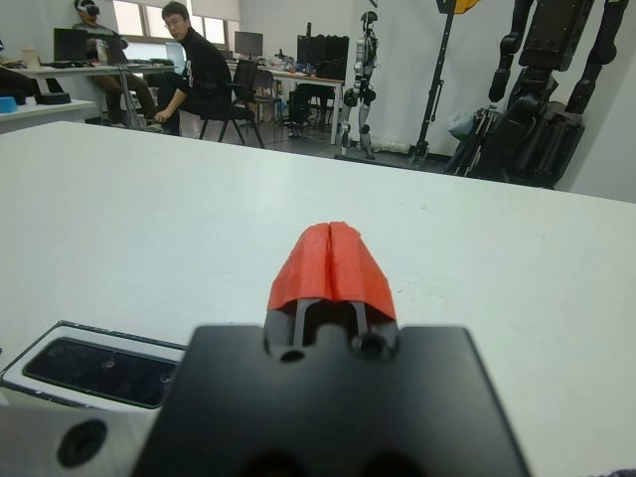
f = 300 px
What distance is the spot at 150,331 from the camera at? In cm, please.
roughly 21.6 centimeters
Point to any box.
21,370
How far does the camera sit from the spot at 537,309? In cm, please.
roughly 27.0 centimeters
